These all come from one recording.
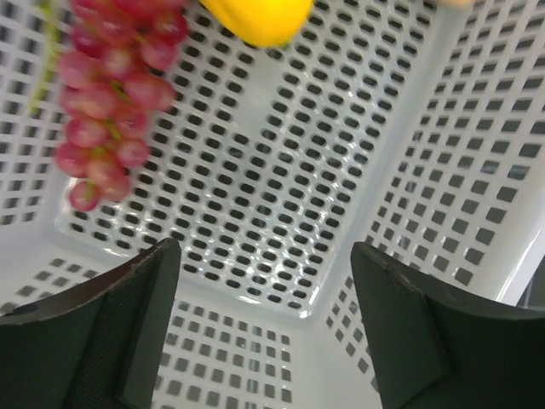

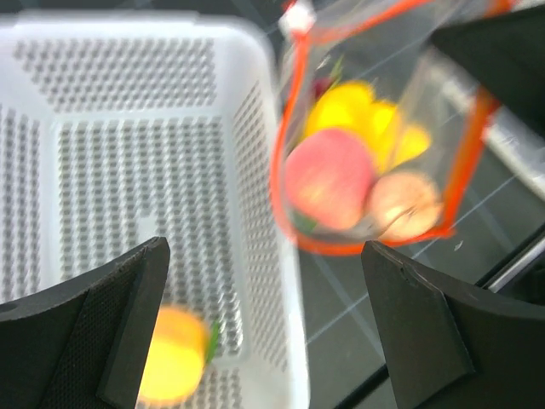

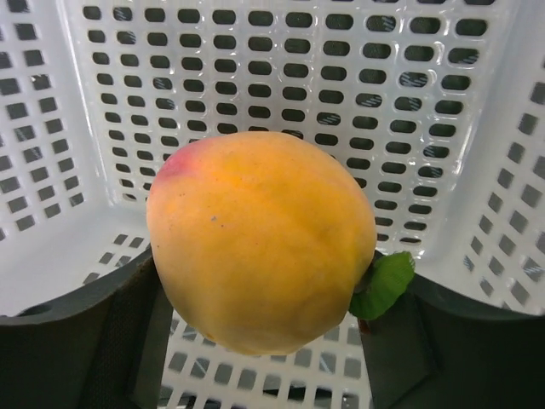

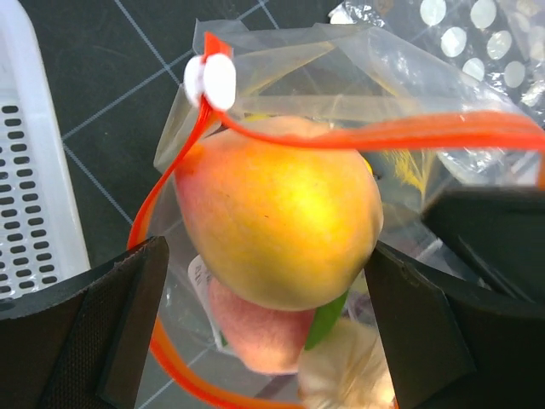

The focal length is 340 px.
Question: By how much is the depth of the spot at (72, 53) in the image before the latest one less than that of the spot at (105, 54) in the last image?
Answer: 100 mm

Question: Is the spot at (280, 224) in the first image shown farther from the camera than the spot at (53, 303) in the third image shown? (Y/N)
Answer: Y

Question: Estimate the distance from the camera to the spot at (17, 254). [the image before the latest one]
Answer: ~162 mm

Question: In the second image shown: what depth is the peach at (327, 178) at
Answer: ~233 mm

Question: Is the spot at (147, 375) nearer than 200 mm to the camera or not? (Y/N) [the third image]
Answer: Y

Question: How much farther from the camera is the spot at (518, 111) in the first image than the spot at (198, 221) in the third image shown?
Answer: 57 mm

